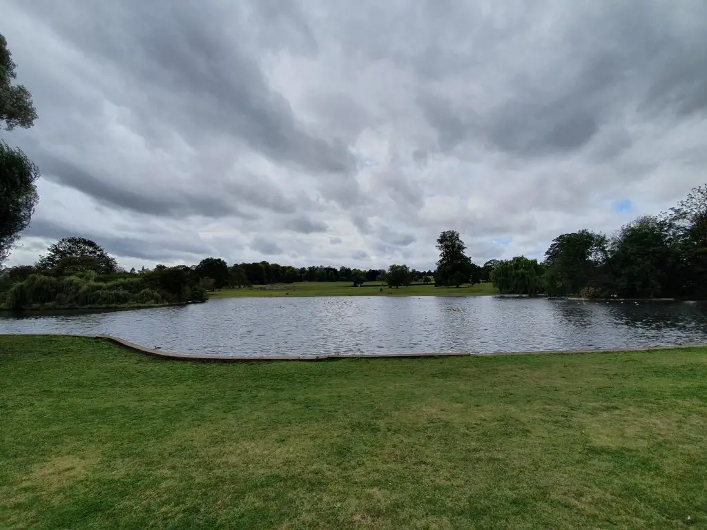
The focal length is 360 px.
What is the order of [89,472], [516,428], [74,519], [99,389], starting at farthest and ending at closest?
[99,389] → [516,428] → [89,472] → [74,519]

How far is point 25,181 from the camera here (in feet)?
34.4

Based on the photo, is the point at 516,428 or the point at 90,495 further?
the point at 516,428

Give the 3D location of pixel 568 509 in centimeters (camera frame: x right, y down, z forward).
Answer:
(166, 188, 281)

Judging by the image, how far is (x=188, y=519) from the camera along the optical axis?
9.06 ft

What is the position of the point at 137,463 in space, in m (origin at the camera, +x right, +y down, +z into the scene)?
(-2.17, 1.99, 3.66)

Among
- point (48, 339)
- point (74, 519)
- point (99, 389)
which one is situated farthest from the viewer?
point (48, 339)

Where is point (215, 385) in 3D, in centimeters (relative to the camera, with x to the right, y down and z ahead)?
(-271, 236, 713)

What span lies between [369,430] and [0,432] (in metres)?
4.61

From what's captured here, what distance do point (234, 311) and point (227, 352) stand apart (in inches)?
971

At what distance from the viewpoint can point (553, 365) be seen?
850 cm

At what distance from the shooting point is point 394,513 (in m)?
2.81

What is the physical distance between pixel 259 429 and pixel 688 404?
5956 millimetres

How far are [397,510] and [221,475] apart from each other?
5.50 ft

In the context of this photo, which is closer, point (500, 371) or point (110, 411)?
point (110, 411)

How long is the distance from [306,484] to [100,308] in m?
46.2

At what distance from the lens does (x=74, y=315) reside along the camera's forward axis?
32250 mm

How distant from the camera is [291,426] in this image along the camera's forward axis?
4688mm

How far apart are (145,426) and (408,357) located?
21.9ft

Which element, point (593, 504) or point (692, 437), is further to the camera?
point (692, 437)

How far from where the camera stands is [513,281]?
64.4 m

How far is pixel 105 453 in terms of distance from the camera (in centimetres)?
393

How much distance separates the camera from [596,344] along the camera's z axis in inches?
559
